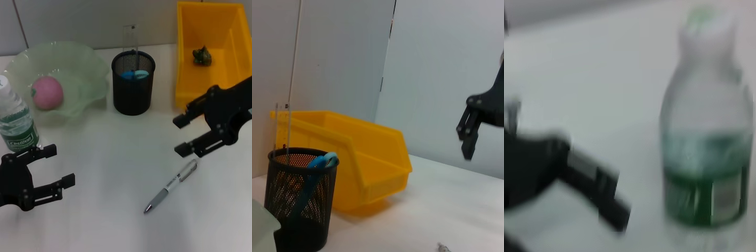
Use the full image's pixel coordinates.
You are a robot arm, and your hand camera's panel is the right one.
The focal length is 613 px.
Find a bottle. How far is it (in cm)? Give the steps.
Pixel: (706, 143)
Opposite edges: (660, 117), (752, 117)
Apparent size = 752 - 660 = 92 px
Actual size ~ 5.5 cm
Depth = focal length * actual size / apparent size = 613 * 5.5 / 92 = 36.6 cm
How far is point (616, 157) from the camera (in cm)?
55.5
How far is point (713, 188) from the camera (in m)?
0.402
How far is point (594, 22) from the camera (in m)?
0.766
